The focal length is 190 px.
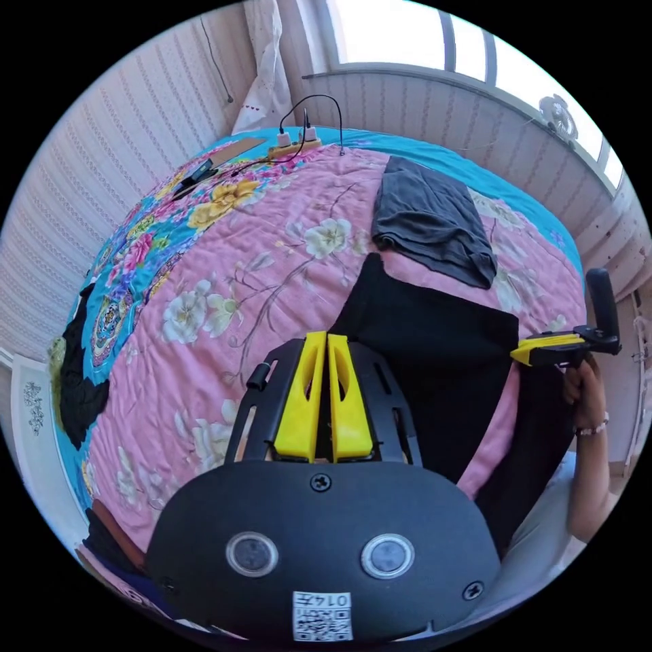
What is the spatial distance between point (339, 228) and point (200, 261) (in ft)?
0.872

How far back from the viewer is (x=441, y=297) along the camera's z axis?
0.753ft

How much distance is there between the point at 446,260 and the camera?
0.790 ft

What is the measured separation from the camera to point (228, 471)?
1.81 inches

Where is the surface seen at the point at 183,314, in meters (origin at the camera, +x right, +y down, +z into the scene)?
(-0.233, -0.029, 0.258)

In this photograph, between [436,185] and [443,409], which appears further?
[436,185]

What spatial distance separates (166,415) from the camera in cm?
21.2

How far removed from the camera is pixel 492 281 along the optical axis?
0.220 metres

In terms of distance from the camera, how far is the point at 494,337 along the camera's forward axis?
20.0 centimetres

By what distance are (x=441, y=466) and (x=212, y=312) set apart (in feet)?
1.182

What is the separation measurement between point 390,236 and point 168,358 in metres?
0.387

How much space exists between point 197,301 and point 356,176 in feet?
1.335

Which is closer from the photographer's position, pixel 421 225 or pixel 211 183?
pixel 421 225

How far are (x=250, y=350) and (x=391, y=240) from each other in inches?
9.62

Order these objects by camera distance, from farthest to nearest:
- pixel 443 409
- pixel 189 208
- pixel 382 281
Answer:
pixel 189 208 > pixel 382 281 > pixel 443 409

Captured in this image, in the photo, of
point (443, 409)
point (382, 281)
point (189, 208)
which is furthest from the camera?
point (189, 208)

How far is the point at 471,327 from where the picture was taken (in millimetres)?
212

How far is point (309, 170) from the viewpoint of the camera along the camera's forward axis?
381 millimetres

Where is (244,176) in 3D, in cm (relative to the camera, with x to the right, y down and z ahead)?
(-24.7, -46.0, 42.1)

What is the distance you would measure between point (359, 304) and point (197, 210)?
0.527 meters

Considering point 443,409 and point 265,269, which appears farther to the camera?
point 265,269

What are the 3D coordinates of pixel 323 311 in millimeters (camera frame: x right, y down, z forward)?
(-5, -26, 237)

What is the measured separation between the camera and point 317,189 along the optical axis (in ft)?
1.104
